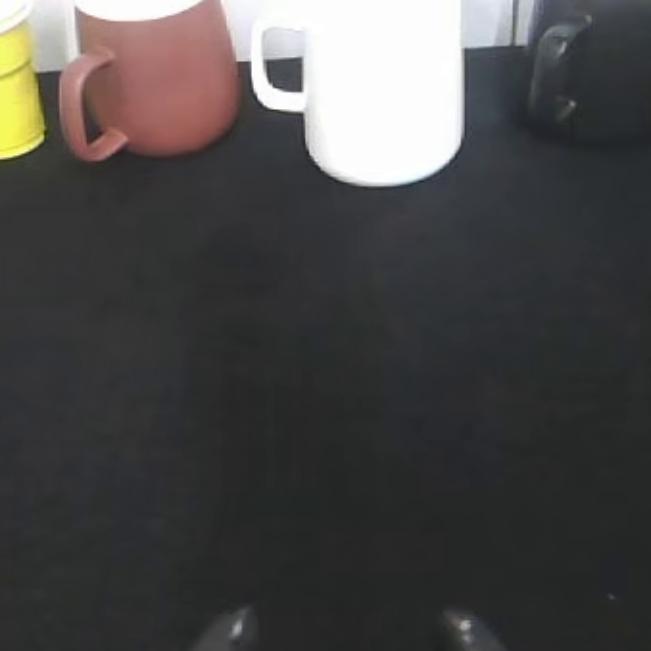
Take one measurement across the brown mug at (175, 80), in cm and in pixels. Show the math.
Actual span ≈ 10.5 cm
Edge pixels: (60, 80), (239, 80)
Apparent span = 239 - 60 = 179 px
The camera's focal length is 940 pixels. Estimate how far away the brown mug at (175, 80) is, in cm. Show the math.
Depth = focal length × actual span / apparent span = 940 × 10.5 / 179 = 55.1 cm
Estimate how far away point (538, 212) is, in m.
0.482
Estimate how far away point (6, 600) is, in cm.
34.0
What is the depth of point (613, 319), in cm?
42.2
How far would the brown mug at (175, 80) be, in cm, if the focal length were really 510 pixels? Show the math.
Depth = focal length × actual span / apparent span = 510 × 10.5 / 179 = 29.9 cm
